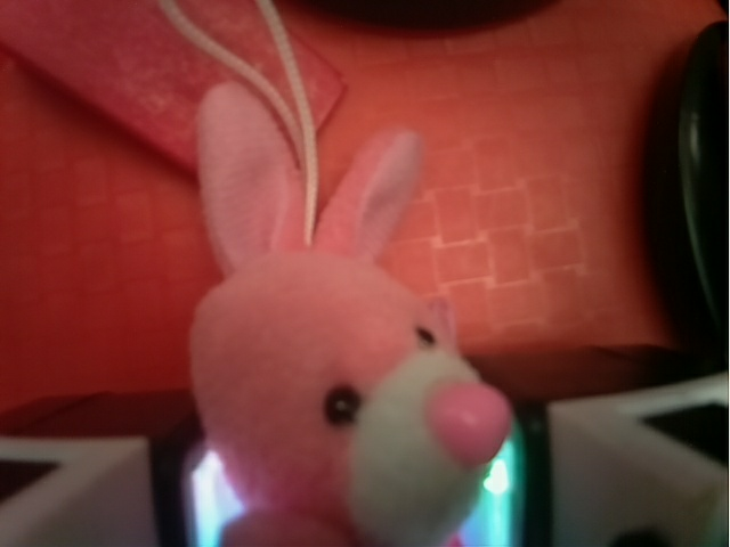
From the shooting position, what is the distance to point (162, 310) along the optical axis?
7.3 centimetres

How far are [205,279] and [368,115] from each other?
0.046 meters

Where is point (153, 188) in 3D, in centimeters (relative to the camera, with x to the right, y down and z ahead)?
(-3.9, -1.8, 7.4)

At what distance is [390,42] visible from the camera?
0.074m

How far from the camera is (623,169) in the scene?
72 millimetres

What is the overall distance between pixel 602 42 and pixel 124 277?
0.110 metres

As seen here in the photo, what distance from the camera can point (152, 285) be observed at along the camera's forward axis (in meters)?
0.073

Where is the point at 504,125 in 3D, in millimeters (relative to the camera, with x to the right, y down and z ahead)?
(31, -30, 73)

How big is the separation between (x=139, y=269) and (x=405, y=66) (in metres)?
0.067

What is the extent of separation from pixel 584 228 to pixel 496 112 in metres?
0.029

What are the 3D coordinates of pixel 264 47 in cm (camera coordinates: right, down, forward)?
(-1.5, -4.3, 6.7)

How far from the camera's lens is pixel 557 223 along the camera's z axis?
0.238ft

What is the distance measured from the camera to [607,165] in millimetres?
72

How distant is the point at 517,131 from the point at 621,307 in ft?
0.133

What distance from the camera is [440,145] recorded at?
0.073 m

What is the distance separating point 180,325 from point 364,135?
0.052 metres

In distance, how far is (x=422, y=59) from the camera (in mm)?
74

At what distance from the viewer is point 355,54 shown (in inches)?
2.91
